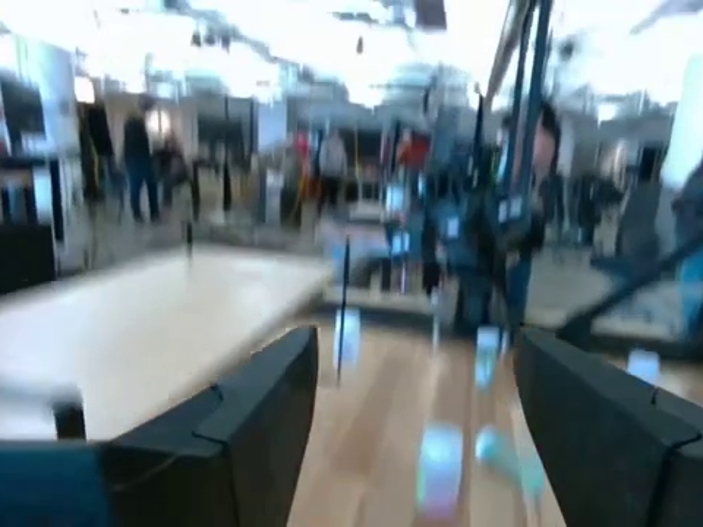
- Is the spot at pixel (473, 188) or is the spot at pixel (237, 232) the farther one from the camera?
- the spot at pixel (237, 232)
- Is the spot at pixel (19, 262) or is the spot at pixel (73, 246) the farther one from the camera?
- the spot at pixel (73, 246)
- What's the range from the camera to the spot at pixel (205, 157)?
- 442cm
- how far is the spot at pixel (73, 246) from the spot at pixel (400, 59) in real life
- 313cm
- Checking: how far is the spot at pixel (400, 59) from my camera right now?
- 395cm
